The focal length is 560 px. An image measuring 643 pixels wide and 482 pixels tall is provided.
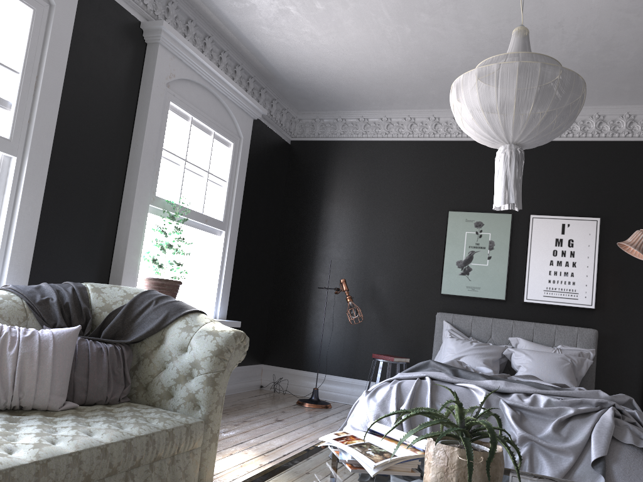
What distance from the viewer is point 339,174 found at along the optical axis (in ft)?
25.2

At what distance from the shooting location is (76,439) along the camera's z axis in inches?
95.4

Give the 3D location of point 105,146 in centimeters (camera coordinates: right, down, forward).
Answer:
(-179, -87, 461)

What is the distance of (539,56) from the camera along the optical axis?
10.4 ft

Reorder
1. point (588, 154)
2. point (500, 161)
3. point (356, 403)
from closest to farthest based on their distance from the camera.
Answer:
point (500, 161), point (356, 403), point (588, 154)

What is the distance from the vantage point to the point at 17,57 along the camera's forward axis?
369cm

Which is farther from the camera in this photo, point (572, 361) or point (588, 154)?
point (588, 154)

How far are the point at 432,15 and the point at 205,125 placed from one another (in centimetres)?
248

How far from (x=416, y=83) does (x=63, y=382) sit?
16.8 ft

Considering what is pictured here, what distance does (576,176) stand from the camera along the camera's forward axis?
21.8 ft

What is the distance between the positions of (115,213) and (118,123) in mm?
758

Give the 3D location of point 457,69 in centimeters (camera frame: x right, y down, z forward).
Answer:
(148, -199, 607)

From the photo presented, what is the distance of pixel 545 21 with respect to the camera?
495 centimetres

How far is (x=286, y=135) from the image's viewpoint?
784 cm

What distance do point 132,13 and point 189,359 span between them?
3.17 meters

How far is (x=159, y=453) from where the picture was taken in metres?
2.83

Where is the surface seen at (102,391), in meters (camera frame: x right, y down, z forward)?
(-1.24, 0.79, 3.15)

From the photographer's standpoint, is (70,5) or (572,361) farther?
(572,361)

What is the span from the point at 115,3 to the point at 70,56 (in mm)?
734

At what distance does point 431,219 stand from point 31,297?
16.5 feet

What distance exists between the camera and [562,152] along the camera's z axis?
265 inches

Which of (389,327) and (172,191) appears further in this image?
(389,327)

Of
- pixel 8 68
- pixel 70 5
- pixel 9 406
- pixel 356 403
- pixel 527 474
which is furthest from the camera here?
pixel 356 403
